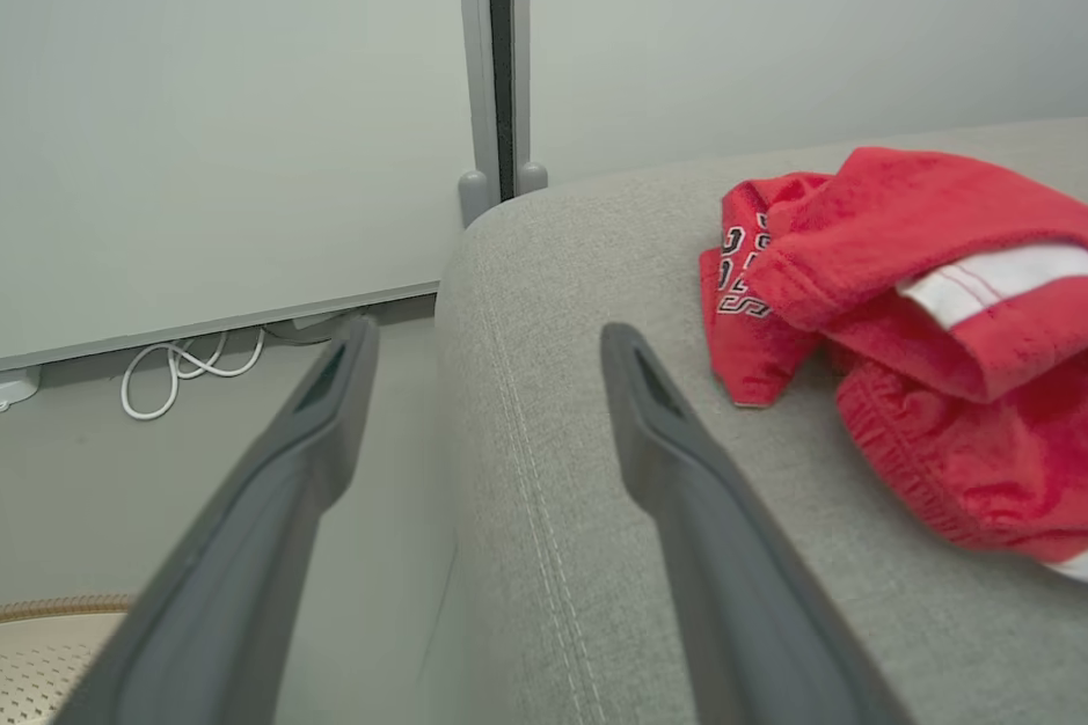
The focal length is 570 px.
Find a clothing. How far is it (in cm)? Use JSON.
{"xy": [1036, 344], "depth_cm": 15.0}
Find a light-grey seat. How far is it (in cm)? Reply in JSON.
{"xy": [1005, 645], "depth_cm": 15.9}
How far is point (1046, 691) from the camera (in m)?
0.148
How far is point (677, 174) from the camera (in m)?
0.441
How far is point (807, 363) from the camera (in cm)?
25.0
